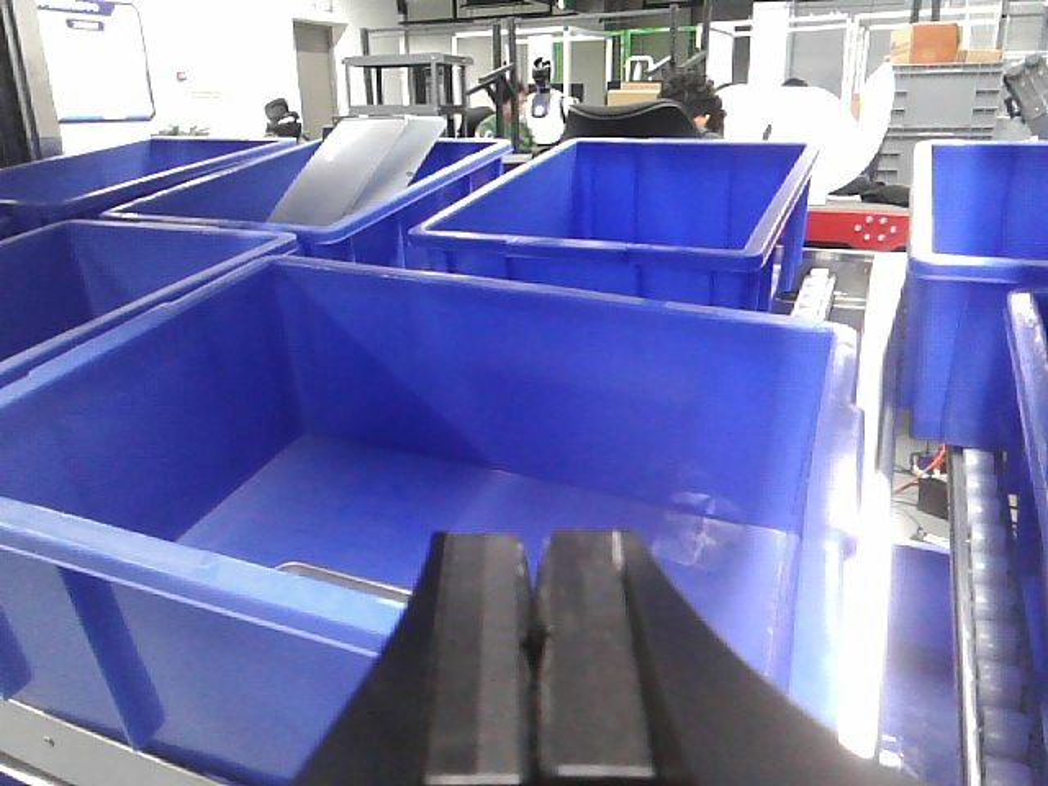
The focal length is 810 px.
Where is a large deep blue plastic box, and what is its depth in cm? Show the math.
Location: (664, 220)
Edge pixels: (471, 197), (805, 230)
Size in pixels = sqrt((805 - 471)^2 + (230 - 197)^2) = 336 px
Physical size ≈ 40.3 cm
Depth = focal length * physical size / size in pixels = 810 * 40.3 / 336 = 97.2 cm
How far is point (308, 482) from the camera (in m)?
0.667
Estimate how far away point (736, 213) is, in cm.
103.9
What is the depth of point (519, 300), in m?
0.603
